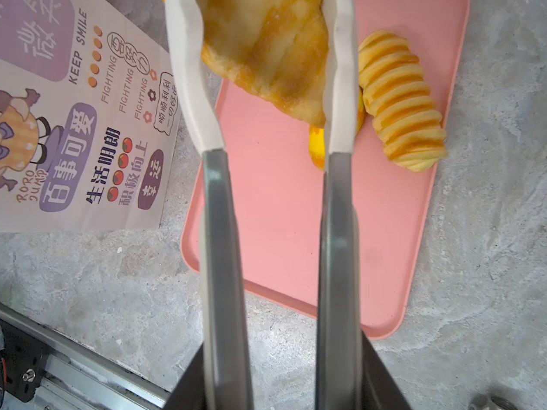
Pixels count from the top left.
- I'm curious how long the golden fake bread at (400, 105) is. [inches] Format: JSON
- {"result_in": 5.6}
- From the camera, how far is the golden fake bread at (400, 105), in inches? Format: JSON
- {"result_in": 11.0}
